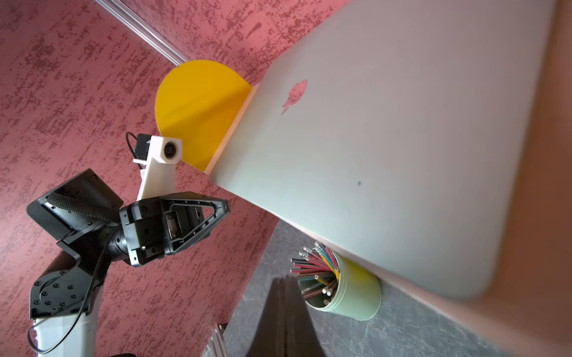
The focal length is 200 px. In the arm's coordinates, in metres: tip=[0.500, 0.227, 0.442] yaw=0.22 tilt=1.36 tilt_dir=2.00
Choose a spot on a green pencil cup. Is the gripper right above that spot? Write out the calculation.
Green pencil cup: at (356, 300)
Where the gripper would land: (283, 288)
Error right in the picture ≈ -0.129 m, after correcting for the viewing angle (in raw pixels, the point is right of the landing spot)
Error up in the picture ≈ 0.092 m, after correcting for the viewing angle (in raw pixels, the point is below the landing spot)
Picture right, in the arm's axes = (cos(yaw), sin(yaw)) = (cos(0.22), sin(0.22)) = (0.976, 0.218)
Picture up, in the arm's axes = (-sin(yaw), cos(yaw)) = (-0.218, 0.976)
Move = error right × picture right + error up × picture up = -0.129 × (0.976, 0.218) + 0.092 × (-0.218, 0.976) = (-0.146, 0.062) m
New position = tip + move = (0.500, 0.227) + (-0.146, 0.062) = (0.354, 0.289) m
Distance to move = √((-0.146)² + 0.062²) = 0.159 m
Lined up (within 0.02 m)? 0.159 ≥ 0.02, so no
